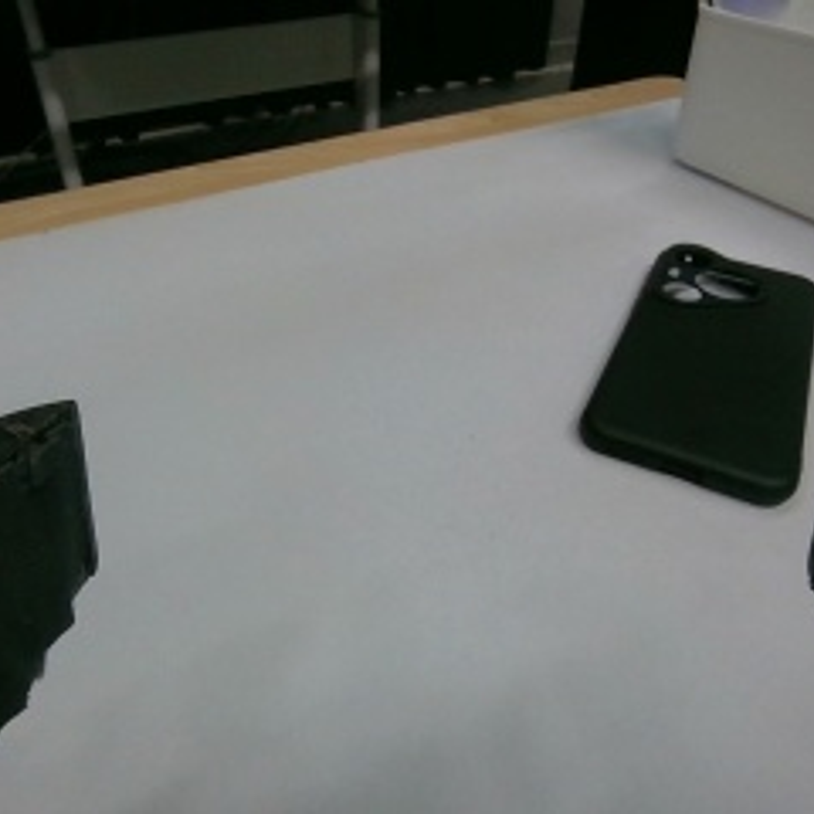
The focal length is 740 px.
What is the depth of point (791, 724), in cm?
19.4
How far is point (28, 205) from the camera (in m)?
0.464
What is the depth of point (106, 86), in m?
1.556
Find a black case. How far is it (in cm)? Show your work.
Position in the image: (703, 361)
Edge pixels: (618, 337), (804, 400)
Size in the image = sqrt((804 - 618)^2 + (400 - 337)^2) = 196 px
Actual size ≈ 7.5 cm
Depth = focal length * actual size / size in the image = 740 * 7.5 / 196 = 28.3 cm
